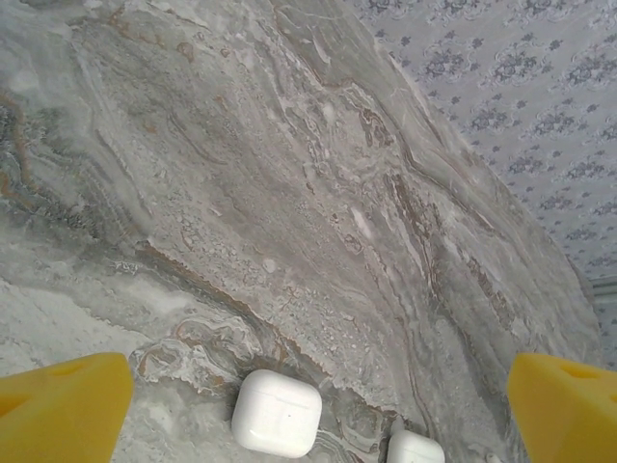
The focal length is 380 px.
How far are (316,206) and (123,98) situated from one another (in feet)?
0.530

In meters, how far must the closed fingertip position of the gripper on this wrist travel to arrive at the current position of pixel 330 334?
0.207

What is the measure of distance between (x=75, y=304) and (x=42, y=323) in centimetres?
1.6

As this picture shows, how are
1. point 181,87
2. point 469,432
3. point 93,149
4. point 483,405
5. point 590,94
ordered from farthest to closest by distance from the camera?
point 590,94 → point 483,405 → point 469,432 → point 181,87 → point 93,149

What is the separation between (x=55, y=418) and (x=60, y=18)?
0.804ft

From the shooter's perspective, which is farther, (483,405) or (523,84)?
(523,84)

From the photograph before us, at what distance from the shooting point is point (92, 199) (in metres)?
0.208

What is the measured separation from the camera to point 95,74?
0.746ft

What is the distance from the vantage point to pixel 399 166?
423 millimetres

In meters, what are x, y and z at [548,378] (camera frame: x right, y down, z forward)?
(0.049, 0.031, 0.078)

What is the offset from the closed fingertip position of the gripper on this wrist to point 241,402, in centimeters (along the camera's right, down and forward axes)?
(-4.3, 6.5, 12.8)

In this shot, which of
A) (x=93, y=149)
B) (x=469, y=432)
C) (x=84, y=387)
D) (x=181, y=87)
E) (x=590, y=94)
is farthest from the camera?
(x=590, y=94)

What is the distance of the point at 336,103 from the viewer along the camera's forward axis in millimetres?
378

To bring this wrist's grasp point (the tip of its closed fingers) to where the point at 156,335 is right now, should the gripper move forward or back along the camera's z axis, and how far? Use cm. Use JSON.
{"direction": "forward", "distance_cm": 11.9}

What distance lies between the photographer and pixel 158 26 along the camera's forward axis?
0.870ft

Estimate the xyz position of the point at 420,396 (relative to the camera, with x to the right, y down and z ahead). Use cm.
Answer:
(9.8, 15.1, 34.4)

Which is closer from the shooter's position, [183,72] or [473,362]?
[183,72]

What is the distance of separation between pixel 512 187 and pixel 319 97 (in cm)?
45.0

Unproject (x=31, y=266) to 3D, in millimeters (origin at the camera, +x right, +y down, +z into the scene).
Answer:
(-138, 17, 183)

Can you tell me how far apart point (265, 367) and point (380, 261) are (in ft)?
0.509

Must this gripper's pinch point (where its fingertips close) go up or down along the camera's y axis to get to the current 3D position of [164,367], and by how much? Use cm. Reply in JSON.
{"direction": "down", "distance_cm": 4.1}

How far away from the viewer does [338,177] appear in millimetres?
349

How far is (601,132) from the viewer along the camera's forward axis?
528 millimetres

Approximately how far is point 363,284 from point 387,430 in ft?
0.395

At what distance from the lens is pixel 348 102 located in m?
0.391

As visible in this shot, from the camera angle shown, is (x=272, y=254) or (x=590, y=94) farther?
(x=590, y=94)

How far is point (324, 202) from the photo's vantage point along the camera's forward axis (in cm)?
32.8
